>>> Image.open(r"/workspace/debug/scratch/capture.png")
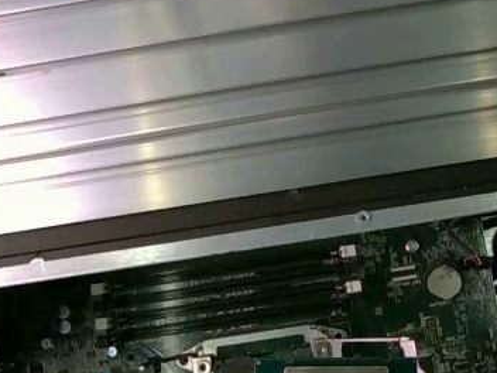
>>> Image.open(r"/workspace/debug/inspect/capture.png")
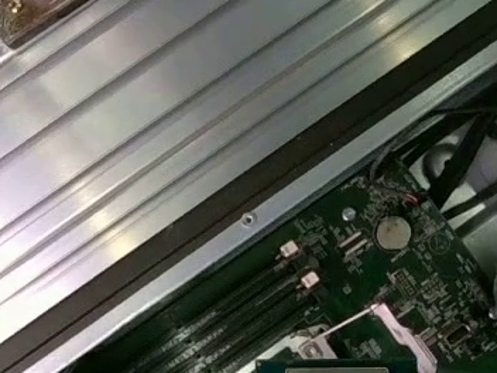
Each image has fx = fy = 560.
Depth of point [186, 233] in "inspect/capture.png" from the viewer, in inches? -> 7.2
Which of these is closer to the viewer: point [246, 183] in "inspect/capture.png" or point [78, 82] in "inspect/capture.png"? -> point [246, 183] in "inspect/capture.png"
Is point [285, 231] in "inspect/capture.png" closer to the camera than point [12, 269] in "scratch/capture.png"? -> Nope
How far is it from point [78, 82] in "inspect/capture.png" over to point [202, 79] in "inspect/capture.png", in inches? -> 3.3
